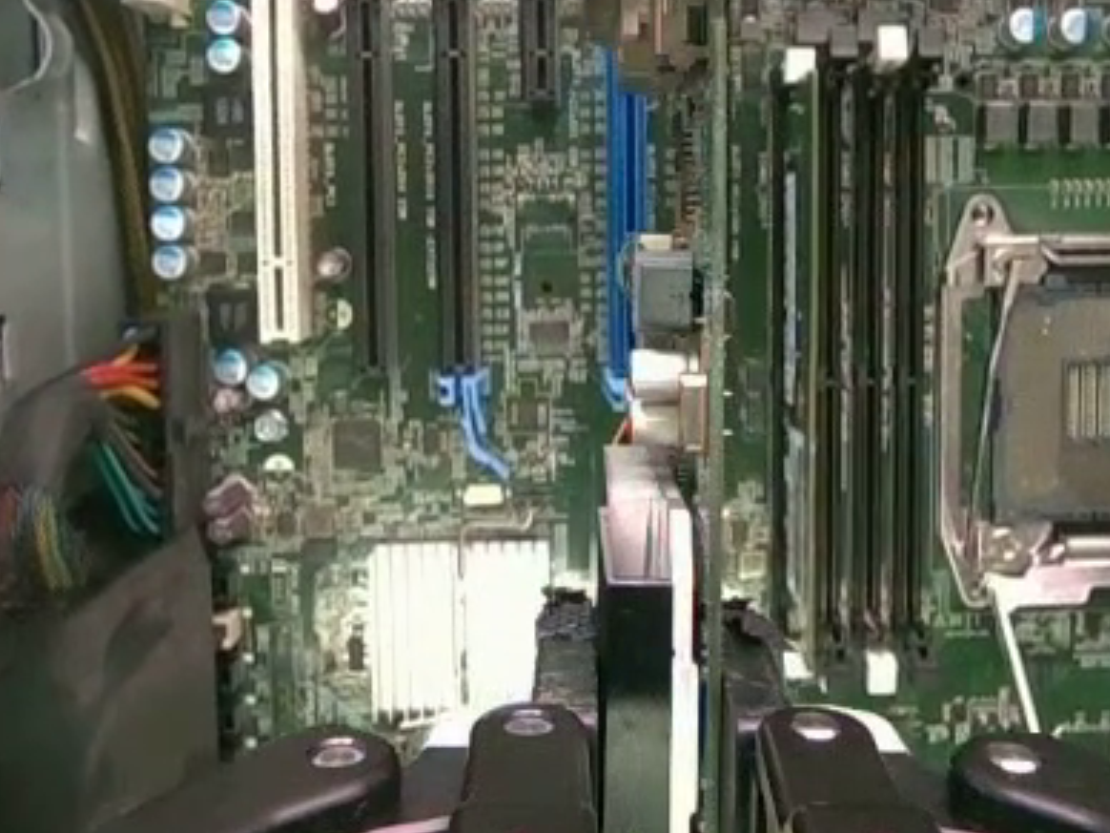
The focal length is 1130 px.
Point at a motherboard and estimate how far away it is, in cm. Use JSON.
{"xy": [1074, 124], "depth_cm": 27.0}
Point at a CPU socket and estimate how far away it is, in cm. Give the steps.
Position in the image: (1099, 468)
Edges: (1099, 233), (1099, 588)
Size in pixels = 588 - 233 = 355 px
Real size ≈ 8.7 cm
Depth = focal length * real size / size in pixels = 1130 * 8.7 / 355 = 27.7 cm
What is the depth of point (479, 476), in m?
0.277
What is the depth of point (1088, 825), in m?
0.089
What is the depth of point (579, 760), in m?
0.101
